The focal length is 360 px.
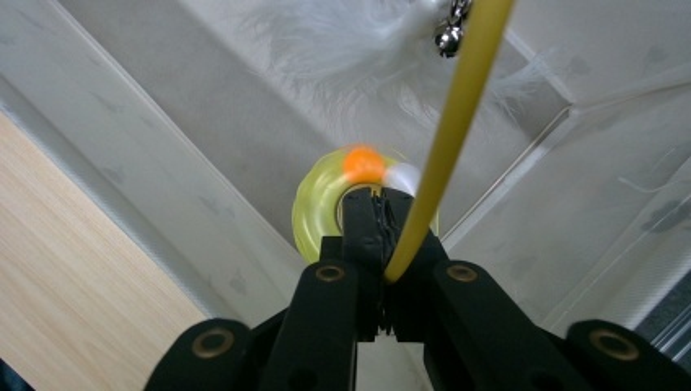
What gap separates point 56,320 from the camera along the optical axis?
0.326 metres

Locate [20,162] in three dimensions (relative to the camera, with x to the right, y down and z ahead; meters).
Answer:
(-0.301, -0.031, 0.326)

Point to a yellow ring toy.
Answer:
(315, 202)

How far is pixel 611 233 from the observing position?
0.165 metres

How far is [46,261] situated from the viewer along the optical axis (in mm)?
326

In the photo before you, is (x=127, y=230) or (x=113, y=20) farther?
(x=113, y=20)

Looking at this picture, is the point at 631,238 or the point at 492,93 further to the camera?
the point at 492,93

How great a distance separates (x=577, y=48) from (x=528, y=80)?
0.152 feet

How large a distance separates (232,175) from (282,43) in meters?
0.126

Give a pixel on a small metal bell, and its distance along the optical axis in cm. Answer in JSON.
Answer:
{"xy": [447, 38], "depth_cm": 29.7}

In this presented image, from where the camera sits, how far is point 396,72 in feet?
1.023

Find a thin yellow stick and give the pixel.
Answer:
(455,114)

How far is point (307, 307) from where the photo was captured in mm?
64

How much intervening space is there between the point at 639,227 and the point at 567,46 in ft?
0.603

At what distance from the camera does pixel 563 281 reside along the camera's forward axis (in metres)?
0.168

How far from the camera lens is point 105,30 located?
1.039ft

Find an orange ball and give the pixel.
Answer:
[364,163]

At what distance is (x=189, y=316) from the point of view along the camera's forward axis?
12.77 inches

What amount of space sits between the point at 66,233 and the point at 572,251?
402 millimetres

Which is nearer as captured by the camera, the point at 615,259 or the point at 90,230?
the point at 615,259

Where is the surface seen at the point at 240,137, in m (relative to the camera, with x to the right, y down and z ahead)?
(-0.093, -0.051, 0.315)
